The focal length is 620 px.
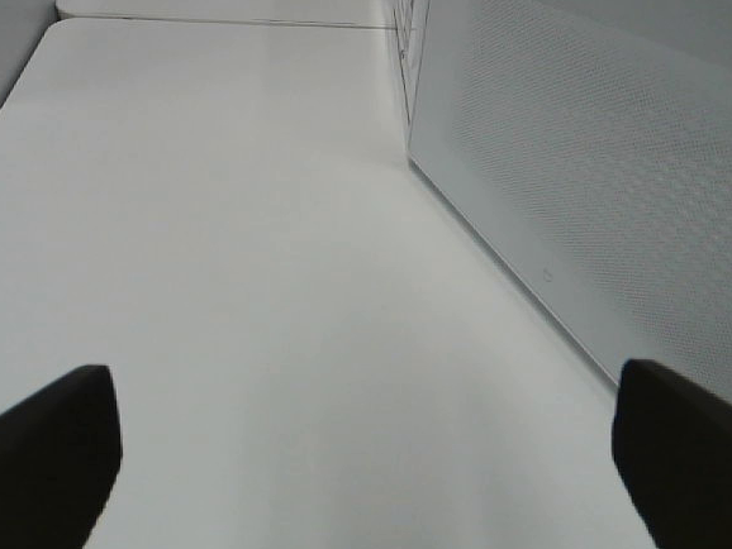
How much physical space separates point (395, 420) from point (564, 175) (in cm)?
17.9

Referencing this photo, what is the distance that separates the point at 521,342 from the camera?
1.403 feet

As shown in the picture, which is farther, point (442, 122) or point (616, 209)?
point (442, 122)

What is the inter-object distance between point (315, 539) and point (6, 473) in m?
0.278

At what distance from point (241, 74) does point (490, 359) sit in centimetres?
39.3

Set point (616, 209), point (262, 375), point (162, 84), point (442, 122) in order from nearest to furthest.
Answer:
point (616, 209) → point (262, 375) → point (442, 122) → point (162, 84)

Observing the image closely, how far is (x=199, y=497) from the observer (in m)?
0.351

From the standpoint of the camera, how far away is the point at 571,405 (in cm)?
39.8

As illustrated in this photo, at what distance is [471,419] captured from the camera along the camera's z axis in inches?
15.30

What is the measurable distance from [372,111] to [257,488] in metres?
0.370

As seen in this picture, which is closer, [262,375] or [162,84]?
[262,375]

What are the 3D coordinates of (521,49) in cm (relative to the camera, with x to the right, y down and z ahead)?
(9.3, -13.4, 36.9)

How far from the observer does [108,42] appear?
653 mm

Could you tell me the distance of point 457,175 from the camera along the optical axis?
48.0 cm

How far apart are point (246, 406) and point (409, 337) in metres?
0.116

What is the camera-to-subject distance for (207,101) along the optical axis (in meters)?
0.591

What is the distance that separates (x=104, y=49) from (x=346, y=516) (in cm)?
53.6

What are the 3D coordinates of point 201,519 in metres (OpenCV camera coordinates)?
(-0.088, 0.131, 0.344)

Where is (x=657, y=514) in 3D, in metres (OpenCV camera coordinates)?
(0.050, 0.041, 0.109)

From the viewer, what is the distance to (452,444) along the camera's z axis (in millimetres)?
378

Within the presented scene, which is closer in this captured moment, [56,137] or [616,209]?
[616,209]

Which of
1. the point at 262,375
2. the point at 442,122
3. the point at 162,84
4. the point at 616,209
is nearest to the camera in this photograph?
the point at 616,209

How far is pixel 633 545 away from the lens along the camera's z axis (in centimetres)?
34.6
